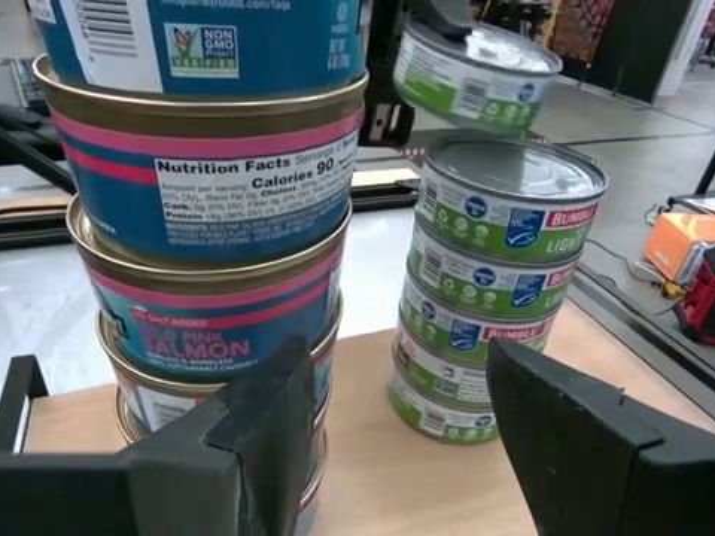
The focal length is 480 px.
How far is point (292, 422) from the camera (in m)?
0.084
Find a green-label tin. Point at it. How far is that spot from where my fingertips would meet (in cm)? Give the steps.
Where the fingertips would meet: pixel (405, 352), depth ≈ 10.9 cm
Green-label tin: pixel (496, 289), depth ≈ 21.7 cm
Forward = object depth - fingertip depth = 21.7 - 10.9 = 10.8 cm
Right of the fingertips ≈ 5.2 cm
Down from the fingertips ≈ -1.0 cm
Total distance = √(forward² + right² + down²) = √(10.8² + 5.2² + (-1.0)²) = 12.0 cm
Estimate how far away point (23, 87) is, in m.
1.016
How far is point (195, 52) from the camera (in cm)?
9.1
